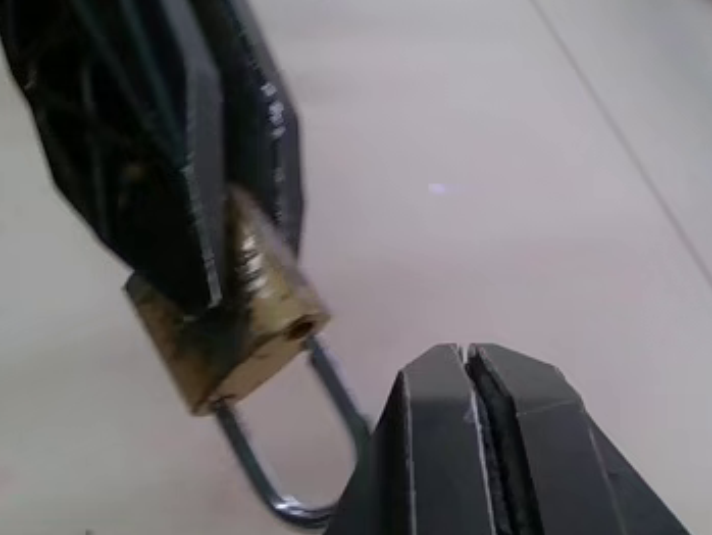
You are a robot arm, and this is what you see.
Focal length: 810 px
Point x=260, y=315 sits 4.2 in from the camera.
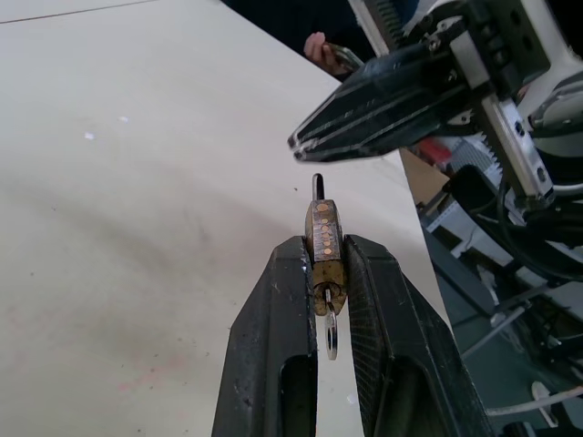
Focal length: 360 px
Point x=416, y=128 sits 5.0 in from the camera.
